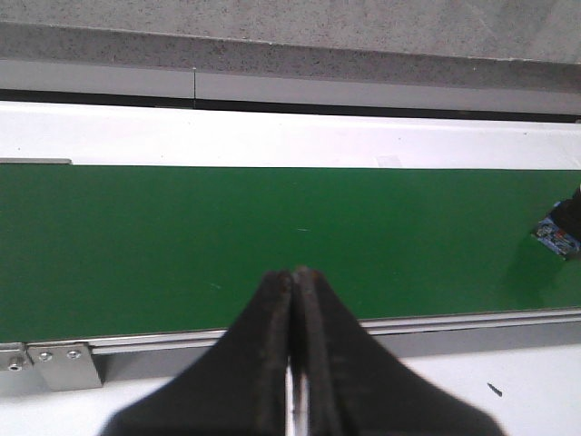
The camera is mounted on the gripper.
- Which is further into the scene, point (92, 19) or point (276, 344)? Format: JSON
- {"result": "point (92, 19)"}
- Give me the depth of point (487, 65). In mm, please. Format: JSON
- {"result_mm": 535}
- In this picture, how far from the camera is point (161, 90)? In mm, please. Format: JSON
- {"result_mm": 518}
- Work out which of point (310, 38) and point (457, 249) is closer to the camera. Format: JSON
- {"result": "point (457, 249)"}
- distance from camera to point (487, 198)? In mm, please. Format: JSON
- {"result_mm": 403}
